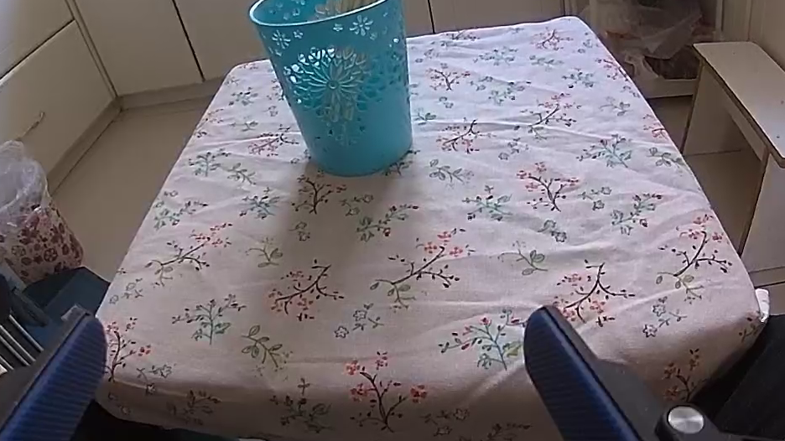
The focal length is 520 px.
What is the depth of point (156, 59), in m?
1.605
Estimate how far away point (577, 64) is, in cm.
52.2
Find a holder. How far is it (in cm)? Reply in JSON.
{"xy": [342, 80], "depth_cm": 40.7}
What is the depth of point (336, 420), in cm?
29.9
